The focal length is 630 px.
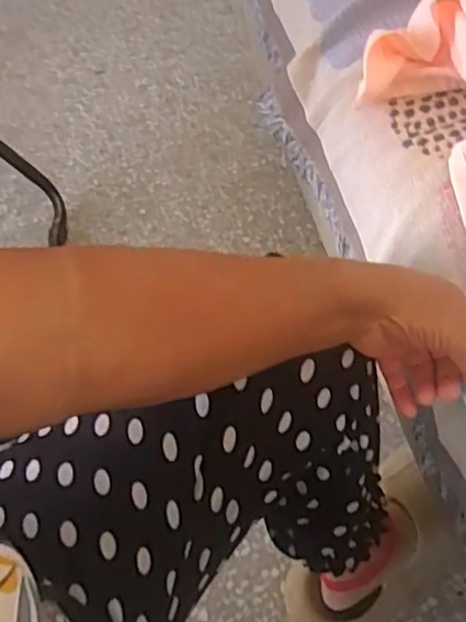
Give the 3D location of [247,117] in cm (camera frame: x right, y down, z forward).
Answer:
(3.3, -43.8, 138.4)

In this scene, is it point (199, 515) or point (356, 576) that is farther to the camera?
point (356, 576)

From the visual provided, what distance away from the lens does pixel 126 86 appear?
153.4 cm

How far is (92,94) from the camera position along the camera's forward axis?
1.510 meters

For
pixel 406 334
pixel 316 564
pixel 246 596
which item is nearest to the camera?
pixel 406 334

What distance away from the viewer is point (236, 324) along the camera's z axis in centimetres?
38.7

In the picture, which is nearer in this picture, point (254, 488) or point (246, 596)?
point (254, 488)

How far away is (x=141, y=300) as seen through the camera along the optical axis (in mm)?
372

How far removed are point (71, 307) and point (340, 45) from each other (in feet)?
1.719

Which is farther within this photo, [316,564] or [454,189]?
[316,564]

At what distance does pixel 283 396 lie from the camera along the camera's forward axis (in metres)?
0.456

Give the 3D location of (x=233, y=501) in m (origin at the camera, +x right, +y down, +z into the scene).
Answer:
(0.004, 0.128, 0.478)

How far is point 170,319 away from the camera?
377 millimetres

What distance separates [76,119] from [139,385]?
122.1 cm

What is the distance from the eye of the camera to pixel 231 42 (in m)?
1.559

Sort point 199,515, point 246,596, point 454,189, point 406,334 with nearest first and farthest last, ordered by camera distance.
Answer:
point 406,334
point 199,515
point 454,189
point 246,596

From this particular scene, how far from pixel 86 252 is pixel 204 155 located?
99.2cm

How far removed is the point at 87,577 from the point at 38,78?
1396 mm

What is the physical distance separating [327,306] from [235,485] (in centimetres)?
15.2

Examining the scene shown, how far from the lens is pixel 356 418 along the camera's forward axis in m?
0.496

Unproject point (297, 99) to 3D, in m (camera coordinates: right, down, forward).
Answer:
(0.078, -0.259, 0.737)

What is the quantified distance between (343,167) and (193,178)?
2.158ft

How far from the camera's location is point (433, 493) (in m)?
0.748
